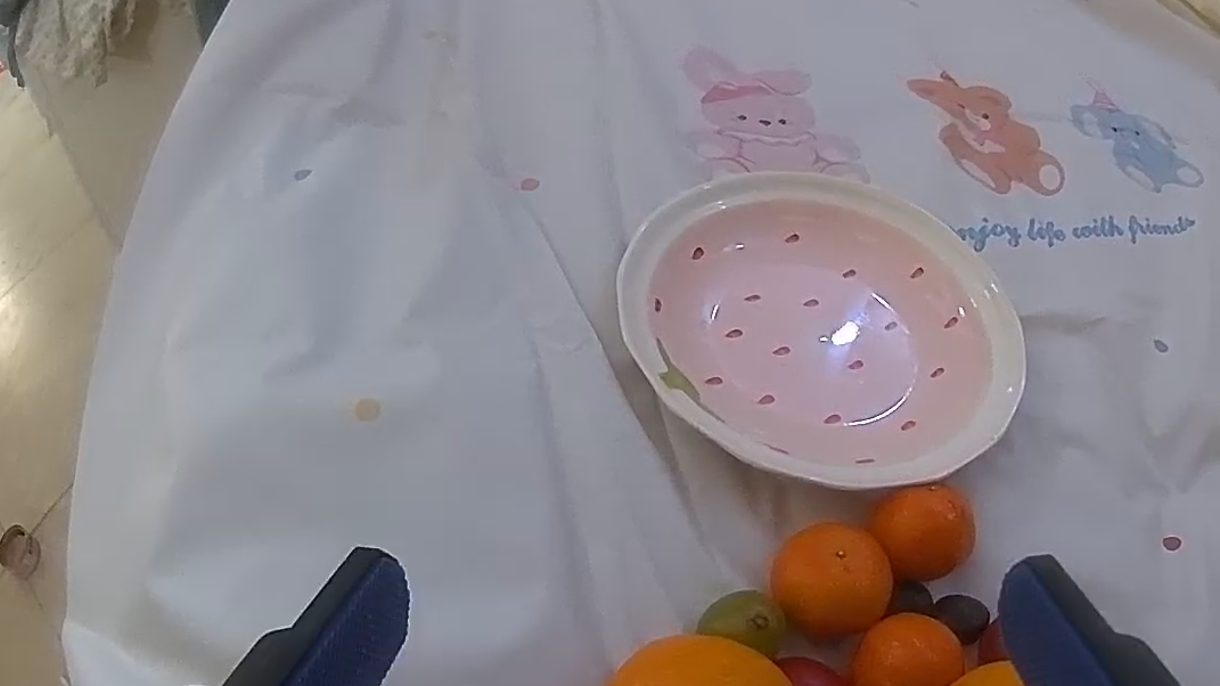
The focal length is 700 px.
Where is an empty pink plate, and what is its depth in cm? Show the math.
Pixel: (820, 328)
Endpoints: (616, 279), (1024, 381)
Size in the image = sqrt((1024 - 616)^2 + (381 - 279)^2) = 421 px
Actual size ≈ 19.9 cm
Distance = focal length * actual size / size in the image = 700 * 19.9 / 421 = 33.1 cm
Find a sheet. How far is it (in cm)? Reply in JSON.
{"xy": [425, 334], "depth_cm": 28.2}
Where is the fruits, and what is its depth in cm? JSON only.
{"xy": [846, 676], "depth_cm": 22.7}
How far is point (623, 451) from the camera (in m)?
0.273
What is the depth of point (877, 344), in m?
0.346
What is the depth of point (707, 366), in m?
0.322
